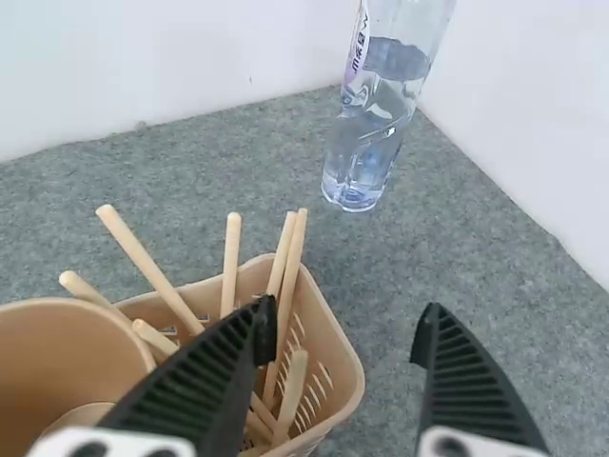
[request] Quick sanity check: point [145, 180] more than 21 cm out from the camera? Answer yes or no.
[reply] yes
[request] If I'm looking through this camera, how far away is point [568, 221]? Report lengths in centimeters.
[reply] 42.6 cm
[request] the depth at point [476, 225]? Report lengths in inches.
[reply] 17.1 in
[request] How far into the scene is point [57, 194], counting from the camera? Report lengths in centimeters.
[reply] 39.3 cm
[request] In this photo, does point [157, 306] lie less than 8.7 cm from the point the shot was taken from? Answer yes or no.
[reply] no
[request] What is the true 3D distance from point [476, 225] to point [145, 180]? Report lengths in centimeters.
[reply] 33.1 cm
